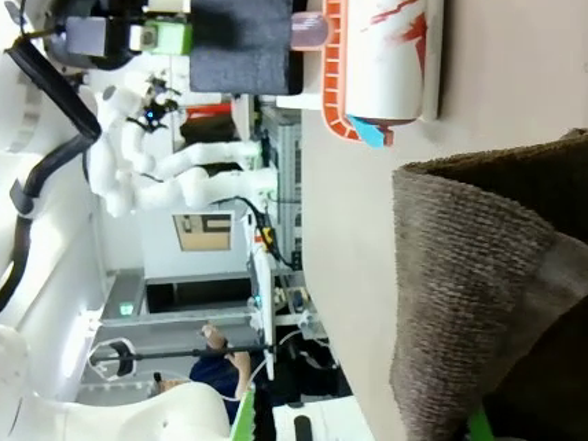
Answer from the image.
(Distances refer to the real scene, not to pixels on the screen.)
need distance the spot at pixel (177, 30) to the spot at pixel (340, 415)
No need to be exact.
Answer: approx 56 centimeters
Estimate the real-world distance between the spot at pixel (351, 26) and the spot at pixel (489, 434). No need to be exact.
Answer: That's roughly 24 centimeters.
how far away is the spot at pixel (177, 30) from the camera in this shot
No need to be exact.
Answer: I'd say 35 centimeters.
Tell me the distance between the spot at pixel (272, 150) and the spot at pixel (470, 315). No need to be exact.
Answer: Straight line: 216 centimeters.
